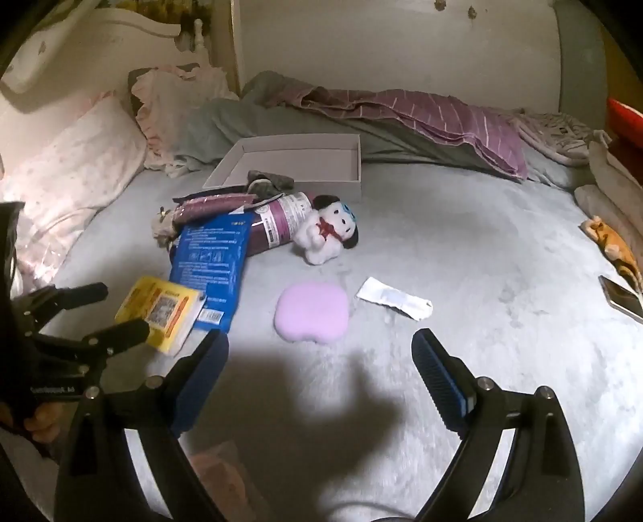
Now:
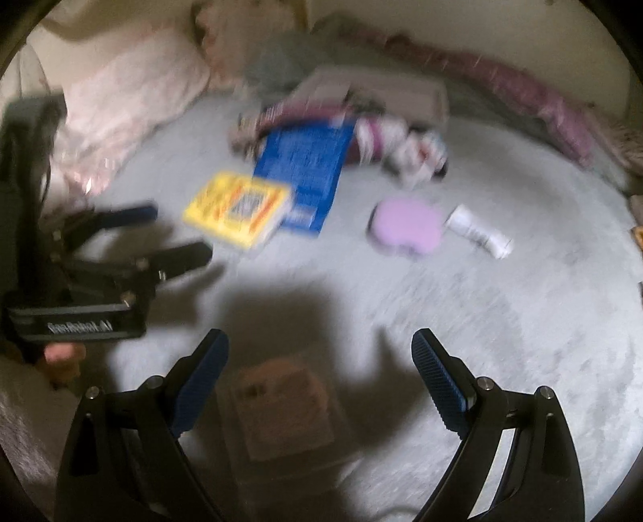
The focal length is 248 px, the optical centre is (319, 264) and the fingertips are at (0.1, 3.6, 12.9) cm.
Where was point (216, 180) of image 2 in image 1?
[139, 285]
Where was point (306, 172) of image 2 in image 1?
[212, 271]
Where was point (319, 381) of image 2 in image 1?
[235, 472]
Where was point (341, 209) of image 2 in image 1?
[249, 303]
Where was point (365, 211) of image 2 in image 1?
[273, 301]
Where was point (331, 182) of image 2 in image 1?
[235, 279]
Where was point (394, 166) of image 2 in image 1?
[300, 245]
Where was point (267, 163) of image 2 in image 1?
[180, 263]
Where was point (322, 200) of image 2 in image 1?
[229, 299]
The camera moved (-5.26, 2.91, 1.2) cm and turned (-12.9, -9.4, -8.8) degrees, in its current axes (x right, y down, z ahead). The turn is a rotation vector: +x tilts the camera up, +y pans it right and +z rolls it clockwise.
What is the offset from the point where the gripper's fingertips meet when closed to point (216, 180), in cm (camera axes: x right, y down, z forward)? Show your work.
Same point in image 1: (139, 285)
Lens distortion: too large to triangulate
Estimated depth ≈ 24.8 cm
Right of the camera ≈ -11.5 cm
Down from the camera ≈ -9.4 cm
Offset = (right, down, depth) - fingertips = (-11.5, -9.4, 24.8) - (0.1, 3.6, 12.9) = (-11.6, -13.0, 11.9) cm
Between the fingers? no
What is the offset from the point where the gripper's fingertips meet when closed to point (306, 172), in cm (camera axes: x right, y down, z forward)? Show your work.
Same point in image 1: (212, 271)
Lens distortion: too large to triangulate
Estimated depth ≈ 23.4 cm
Right of the camera ≈ -1.3 cm
Down from the camera ≈ -9.2 cm
Offset = (right, down, depth) - fingertips = (-1.3, -9.2, 23.4) - (0.1, 3.6, 12.9) = (-1.4, -12.8, 10.5) cm
Between the fingers? no
